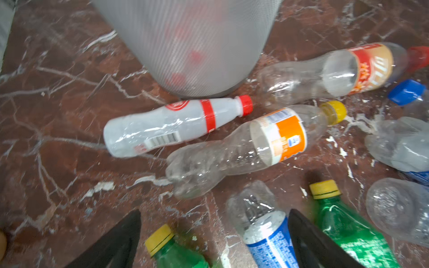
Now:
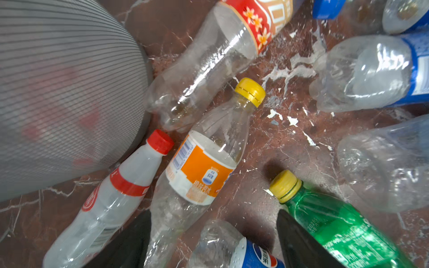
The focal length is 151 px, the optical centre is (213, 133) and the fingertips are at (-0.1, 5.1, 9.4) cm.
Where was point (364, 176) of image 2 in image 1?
[387, 212]
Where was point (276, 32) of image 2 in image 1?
[364, 90]
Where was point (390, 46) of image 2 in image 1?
out of view
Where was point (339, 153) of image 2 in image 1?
[369, 192]
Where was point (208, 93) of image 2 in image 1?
[301, 96]
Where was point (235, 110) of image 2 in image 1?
[322, 116]
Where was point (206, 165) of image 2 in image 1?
[296, 132]
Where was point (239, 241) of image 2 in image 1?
[274, 211]
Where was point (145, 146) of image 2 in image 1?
[234, 99]
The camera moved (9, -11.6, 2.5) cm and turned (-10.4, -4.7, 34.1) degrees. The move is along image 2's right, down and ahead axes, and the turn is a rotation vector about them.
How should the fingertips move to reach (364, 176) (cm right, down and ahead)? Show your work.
Match in image 1: (387, 212)
Lens distortion: small
Corrected for the turn = (387, 212) rotated by (10.4, 4.7, -34.1) degrees = (424, 66)
Parallax in y = 66 - 176 = -110 px
Pixels from centre = 66 - 133 = -67 px
Depth = (focal length * move down - pixels from centre * move ahead) / parallax = (151 * (-11.6) - (-67) * 2.5) / (-110) = (-1751.6 - (-167.5)) / (-110) = -1584.1 / (-110) = 14.4 cm
Right of the camera ≈ 14.5 cm
Down from the camera ≈ 3.9 cm
From the fingertips = (right, down, depth) - fingertips = (14.5, 3.9, 14.4) - (-0.1, 5.1, 9.4) = (14.6, -1.2, 5.0) cm
Between the fingers? no
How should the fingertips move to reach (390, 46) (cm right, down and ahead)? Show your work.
Match in image 1: out of view, so can't triangulate
Depth by eye ≈ 11.0 cm
Right of the camera ≈ 13.0 cm
Down from the camera ≈ -6.0 cm
From the fingertips = (right, down, depth) - fingertips = (13.0, -6.0, 11.0) - (-0.1, 5.1, 9.4) = (13.1, -11.1, 1.6) cm
Between the fingers? no
